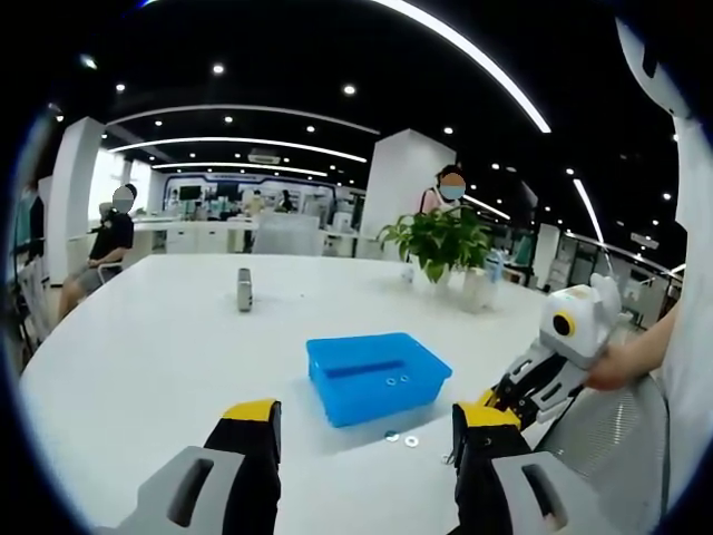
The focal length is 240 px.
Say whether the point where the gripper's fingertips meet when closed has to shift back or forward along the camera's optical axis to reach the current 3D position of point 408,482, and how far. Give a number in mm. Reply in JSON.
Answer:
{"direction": "forward", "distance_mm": 54}

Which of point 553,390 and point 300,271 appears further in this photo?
point 300,271

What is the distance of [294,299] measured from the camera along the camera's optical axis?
0.580 meters

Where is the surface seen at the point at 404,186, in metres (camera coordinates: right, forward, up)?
(0.477, 2.896, 1.372)

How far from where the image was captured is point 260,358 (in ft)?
1.060

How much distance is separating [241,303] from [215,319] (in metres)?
0.068

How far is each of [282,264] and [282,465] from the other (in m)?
0.826

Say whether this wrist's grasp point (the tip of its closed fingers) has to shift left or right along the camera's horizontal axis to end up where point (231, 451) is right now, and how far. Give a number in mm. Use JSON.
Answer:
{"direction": "left", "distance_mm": 49}

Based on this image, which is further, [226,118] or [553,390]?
[226,118]

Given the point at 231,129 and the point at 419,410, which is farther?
the point at 231,129

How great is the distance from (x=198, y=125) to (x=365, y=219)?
361.7 cm

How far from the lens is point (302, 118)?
119.26 inches

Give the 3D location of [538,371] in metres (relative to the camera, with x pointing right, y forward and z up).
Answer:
(0.173, 0.183, -0.083)

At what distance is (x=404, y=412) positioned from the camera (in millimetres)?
270

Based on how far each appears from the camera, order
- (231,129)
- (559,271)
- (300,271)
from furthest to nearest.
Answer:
(559,271) → (231,129) → (300,271)

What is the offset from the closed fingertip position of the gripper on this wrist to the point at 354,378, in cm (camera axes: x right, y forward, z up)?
(-2.4, 20.5, -6.9)

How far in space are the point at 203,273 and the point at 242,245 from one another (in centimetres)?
273.1

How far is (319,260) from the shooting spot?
1.099 meters

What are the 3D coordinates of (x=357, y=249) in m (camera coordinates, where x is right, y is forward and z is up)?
(-0.192, 3.702, 0.646)

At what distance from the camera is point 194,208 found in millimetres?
3711

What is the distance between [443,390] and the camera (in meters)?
0.324

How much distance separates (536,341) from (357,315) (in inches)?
15.79

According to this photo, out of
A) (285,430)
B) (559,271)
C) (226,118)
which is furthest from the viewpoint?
(559,271)

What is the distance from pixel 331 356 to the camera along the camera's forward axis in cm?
32.1

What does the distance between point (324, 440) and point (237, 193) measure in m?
5.282

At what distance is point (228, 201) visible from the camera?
13.411 ft

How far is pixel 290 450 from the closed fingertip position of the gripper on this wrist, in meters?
0.149
